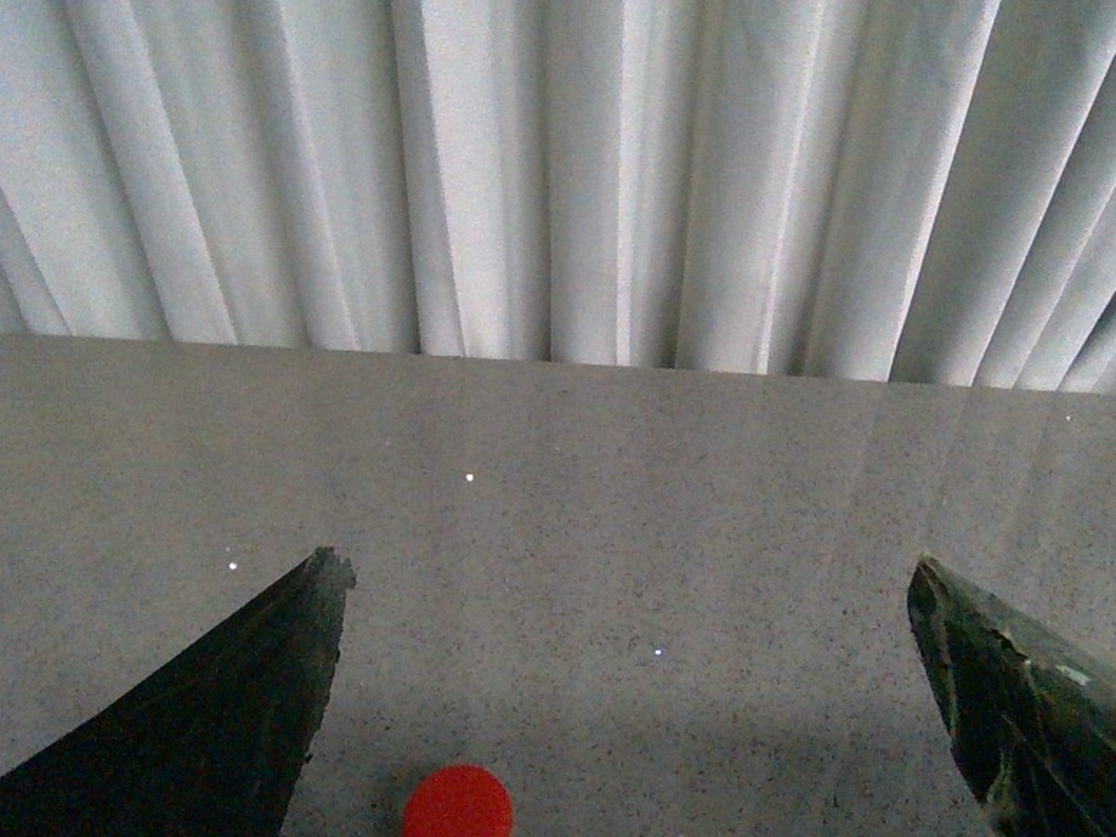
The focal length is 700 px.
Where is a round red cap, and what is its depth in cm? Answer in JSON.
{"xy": [457, 806], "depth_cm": 23.5}
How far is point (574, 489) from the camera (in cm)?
52.0
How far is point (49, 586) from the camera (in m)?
0.43
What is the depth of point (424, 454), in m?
0.56
